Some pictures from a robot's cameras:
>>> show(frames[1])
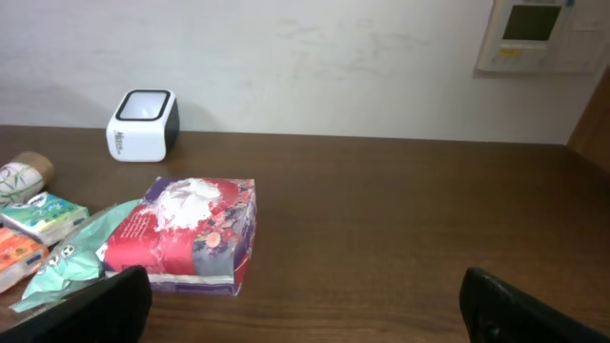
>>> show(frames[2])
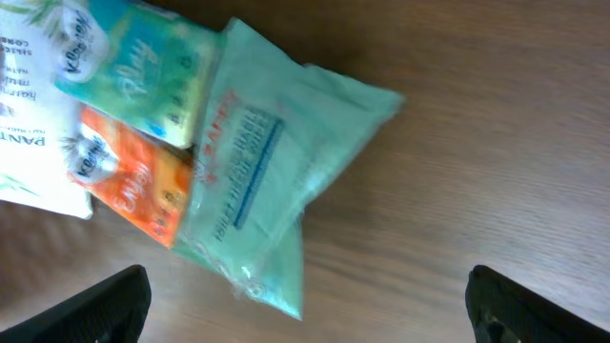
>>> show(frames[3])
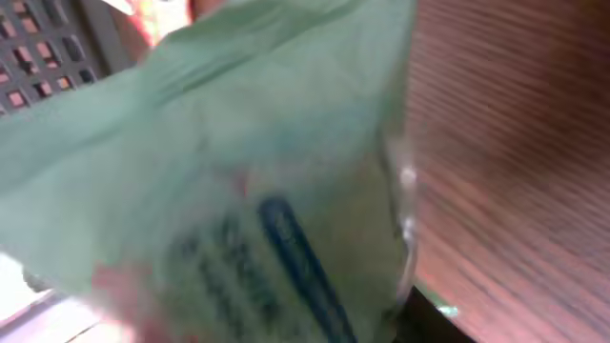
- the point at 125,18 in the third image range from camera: 12 in
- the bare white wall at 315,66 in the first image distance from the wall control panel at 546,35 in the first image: 16 in
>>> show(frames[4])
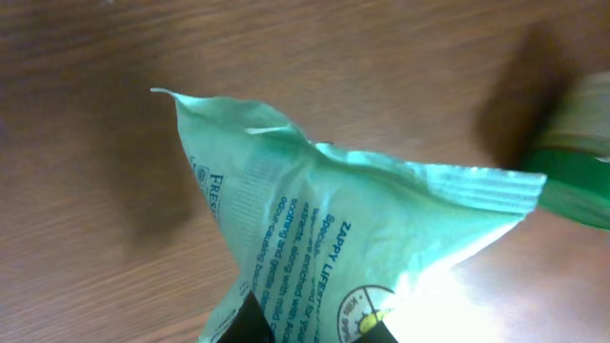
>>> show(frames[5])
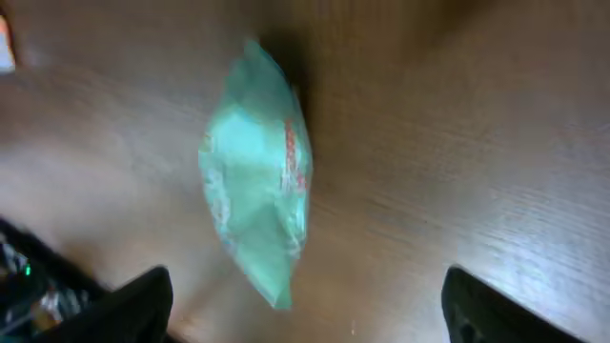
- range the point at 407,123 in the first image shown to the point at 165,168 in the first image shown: 18 in
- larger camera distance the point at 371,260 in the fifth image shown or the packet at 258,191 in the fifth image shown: The point at 371,260 in the fifth image shown
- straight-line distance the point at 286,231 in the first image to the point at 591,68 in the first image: 24 in
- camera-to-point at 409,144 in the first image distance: 24 in
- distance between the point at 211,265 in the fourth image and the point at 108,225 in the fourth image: 2 in
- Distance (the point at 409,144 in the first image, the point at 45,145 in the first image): 27 in
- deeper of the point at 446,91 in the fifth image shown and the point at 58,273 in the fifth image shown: The point at 58,273 in the fifth image shown
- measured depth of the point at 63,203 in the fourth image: 6 in
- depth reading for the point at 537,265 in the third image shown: 4 in
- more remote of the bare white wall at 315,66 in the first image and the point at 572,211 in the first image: The bare white wall at 315,66 in the first image
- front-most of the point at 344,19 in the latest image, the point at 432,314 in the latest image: The point at 344,19 in the latest image
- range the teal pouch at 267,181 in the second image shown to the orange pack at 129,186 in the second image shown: 3 in
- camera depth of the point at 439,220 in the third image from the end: 5 in
